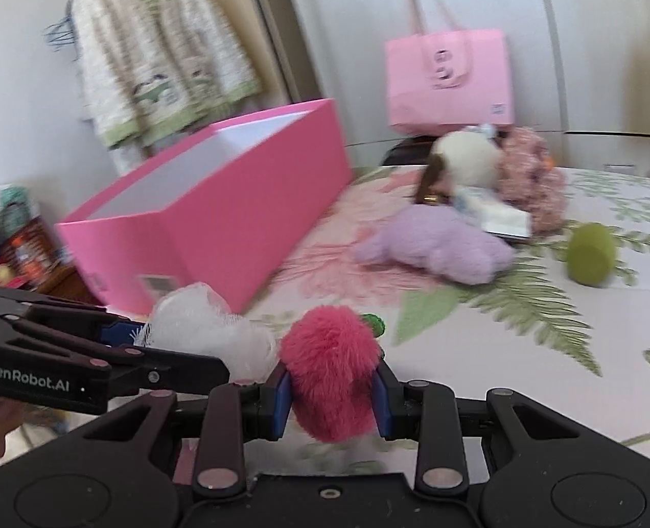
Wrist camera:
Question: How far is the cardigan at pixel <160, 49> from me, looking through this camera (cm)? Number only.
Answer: 94.1

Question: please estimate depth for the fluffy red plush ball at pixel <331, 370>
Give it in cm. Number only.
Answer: 12.1

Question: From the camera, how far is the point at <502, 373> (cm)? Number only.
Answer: 19.2

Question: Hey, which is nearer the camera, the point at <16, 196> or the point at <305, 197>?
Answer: point at <305, 197>

